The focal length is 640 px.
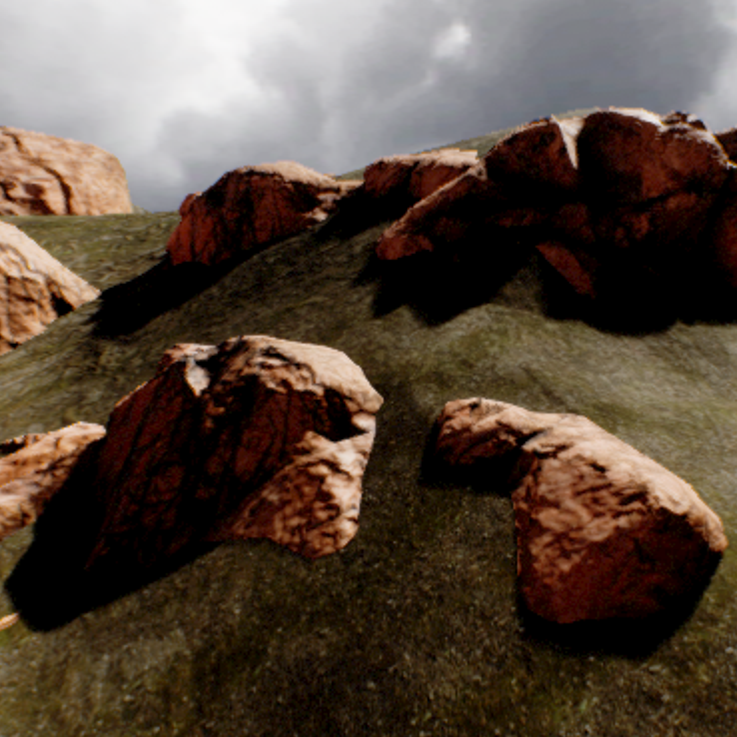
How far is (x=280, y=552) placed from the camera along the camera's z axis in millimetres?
10324

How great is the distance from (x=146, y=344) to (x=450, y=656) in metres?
15.4

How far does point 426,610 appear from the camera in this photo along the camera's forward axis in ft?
27.4

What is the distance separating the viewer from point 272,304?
1875 cm

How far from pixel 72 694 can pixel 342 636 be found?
151 inches

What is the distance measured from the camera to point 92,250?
33348mm

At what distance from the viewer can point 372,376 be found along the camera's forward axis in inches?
514

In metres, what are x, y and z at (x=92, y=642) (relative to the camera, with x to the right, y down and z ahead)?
(-3.93, 4.03, 10.27)

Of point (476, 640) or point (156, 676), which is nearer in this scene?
point (476, 640)

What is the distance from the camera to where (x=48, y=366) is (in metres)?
20.9

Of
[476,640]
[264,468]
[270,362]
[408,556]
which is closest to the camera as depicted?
[476,640]

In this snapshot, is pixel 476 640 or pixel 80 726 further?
pixel 80 726

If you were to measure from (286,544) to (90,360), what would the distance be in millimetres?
12624

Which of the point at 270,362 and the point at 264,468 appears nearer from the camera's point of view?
the point at 264,468

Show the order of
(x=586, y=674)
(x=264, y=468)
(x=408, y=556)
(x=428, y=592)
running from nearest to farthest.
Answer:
1. (x=586, y=674)
2. (x=428, y=592)
3. (x=408, y=556)
4. (x=264, y=468)

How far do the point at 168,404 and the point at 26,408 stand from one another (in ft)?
24.7

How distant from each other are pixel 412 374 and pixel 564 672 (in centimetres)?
666

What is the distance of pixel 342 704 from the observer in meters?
7.82

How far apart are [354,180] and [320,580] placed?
2010 cm

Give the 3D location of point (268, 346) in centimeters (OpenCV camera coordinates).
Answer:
(-182, -43, 1294)

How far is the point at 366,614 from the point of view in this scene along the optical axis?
869 cm

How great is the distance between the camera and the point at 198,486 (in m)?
11.7

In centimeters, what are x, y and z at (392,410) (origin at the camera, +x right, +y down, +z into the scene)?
(53, 78, 1199)
